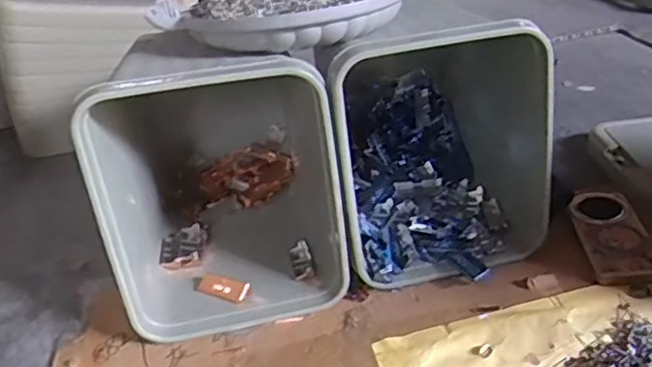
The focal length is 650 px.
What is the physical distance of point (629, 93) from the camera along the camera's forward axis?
42.42 inches

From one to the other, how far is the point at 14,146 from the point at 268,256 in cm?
58.9

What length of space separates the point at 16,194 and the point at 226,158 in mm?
302

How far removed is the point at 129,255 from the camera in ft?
2.082

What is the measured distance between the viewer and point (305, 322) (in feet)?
2.147

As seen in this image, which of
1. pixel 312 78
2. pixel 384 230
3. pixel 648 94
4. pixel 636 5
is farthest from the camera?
pixel 636 5

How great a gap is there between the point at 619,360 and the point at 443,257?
0.684ft

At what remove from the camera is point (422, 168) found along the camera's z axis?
846mm

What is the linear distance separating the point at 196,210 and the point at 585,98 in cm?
65.6

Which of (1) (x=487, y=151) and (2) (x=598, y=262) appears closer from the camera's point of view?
(2) (x=598, y=262)

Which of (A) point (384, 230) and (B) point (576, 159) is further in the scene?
(B) point (576, 159)

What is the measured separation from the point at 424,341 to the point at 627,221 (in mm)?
292

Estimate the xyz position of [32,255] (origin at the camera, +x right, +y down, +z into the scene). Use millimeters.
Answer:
(-356, 88, 830)

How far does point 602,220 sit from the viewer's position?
0.718 metres

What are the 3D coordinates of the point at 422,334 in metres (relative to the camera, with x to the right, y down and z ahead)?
(0.092, 0.145, 0.616)

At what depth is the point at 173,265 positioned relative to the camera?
743 millimetres

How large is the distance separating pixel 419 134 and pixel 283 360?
39.2cm

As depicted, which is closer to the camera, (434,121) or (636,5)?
(434,121)

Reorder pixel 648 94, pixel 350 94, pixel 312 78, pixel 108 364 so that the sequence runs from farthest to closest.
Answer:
pixel 648 94 → pixel 350 94 → pixel 108 364 → pixel 312 78

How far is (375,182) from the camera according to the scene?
82.6 cm

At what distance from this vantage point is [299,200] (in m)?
0.846

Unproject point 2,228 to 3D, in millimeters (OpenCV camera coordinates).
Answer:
(-418, 58, 891)

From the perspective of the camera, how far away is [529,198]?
0.690m
